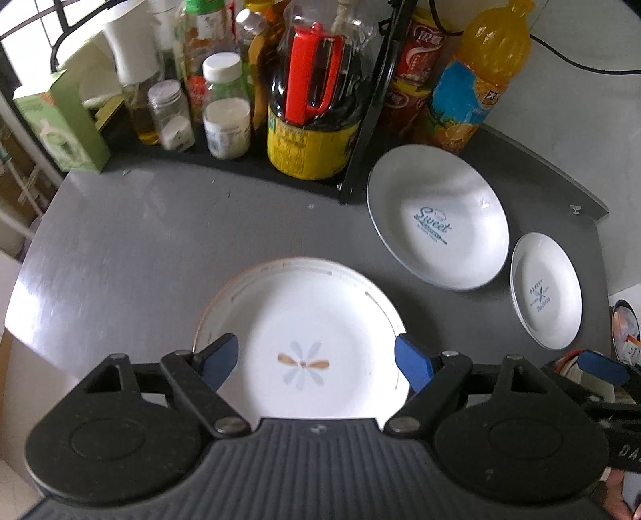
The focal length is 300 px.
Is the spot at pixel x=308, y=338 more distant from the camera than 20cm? yep
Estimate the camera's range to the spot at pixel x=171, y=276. 29.6cm
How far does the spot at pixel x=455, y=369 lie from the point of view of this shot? 8.6cm
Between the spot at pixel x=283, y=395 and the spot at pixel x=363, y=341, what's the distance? 9.4cm
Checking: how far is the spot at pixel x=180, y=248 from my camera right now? 30.7cm
